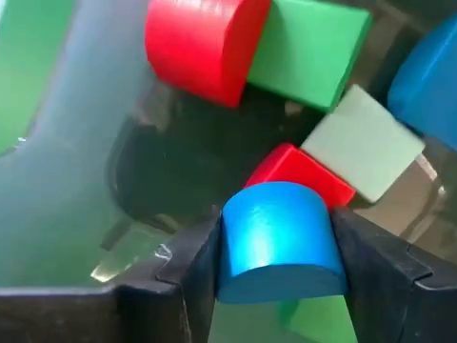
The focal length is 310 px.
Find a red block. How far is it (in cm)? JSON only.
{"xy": [202, 32], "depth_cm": 9.1}
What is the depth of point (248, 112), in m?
0.132
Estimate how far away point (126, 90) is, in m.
0.127
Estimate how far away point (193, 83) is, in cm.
10.1
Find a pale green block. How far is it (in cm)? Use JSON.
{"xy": [361, 143], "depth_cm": 11.1}
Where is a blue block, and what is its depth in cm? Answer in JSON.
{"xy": [280, 260], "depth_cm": 7.8}
